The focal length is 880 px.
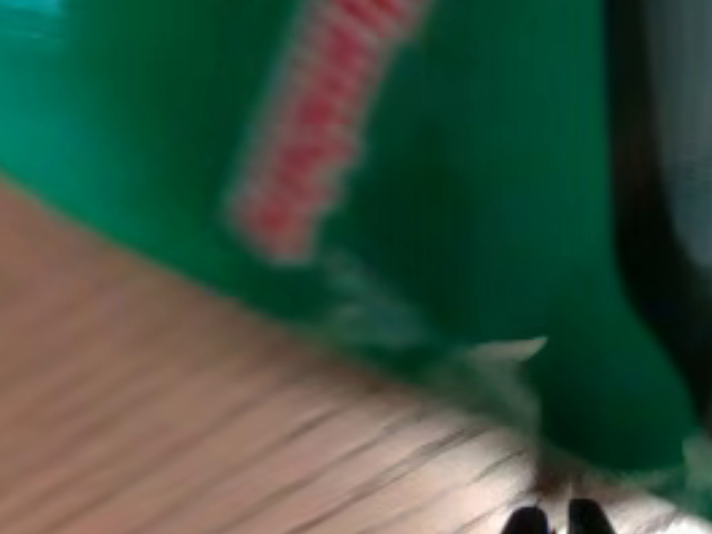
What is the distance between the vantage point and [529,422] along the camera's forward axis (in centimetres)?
9.5

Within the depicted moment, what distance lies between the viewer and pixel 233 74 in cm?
9.0

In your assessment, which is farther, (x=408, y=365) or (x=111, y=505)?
(x=111, y=505)

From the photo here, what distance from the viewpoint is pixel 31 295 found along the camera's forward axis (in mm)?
110

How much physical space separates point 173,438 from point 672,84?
72 mm

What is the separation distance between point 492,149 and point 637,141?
0.046ft

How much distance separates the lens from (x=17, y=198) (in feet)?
0.348

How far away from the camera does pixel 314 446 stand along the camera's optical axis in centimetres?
10.6

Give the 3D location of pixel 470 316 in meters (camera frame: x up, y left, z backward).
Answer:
(-0.005, -0.012, -0.093)

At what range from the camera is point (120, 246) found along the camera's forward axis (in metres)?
0.104

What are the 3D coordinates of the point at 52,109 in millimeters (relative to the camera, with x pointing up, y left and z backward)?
(17, 31, -100)

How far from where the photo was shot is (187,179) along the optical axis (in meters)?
0.097

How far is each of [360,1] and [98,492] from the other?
7.1 cm

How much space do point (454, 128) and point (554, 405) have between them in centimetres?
3.2

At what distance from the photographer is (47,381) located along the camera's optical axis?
0.375 feet

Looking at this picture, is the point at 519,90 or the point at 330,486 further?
the point at 330,486

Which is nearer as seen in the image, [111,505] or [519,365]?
[519,365]

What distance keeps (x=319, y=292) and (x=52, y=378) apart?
3.7 cm

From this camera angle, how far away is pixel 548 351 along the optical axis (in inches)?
3.57

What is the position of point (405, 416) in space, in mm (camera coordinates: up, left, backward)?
(-17, -6, -100)
